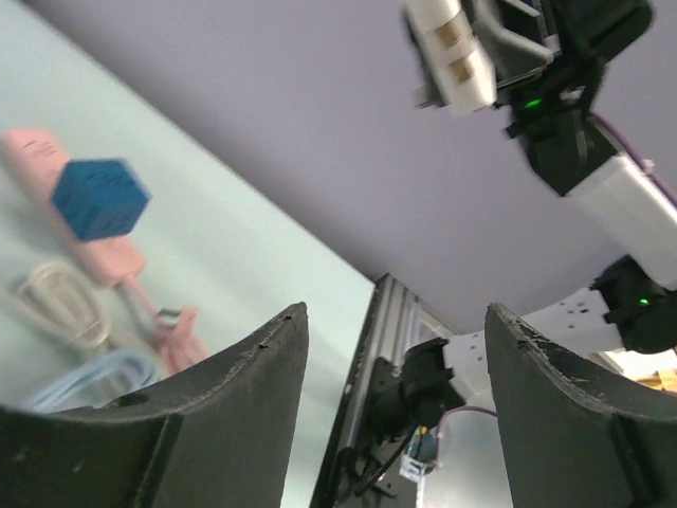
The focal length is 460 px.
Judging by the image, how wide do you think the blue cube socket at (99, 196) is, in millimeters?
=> My estimate is 78 mm.
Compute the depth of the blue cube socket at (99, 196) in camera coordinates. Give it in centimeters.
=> About 43.9 cm from the camera.
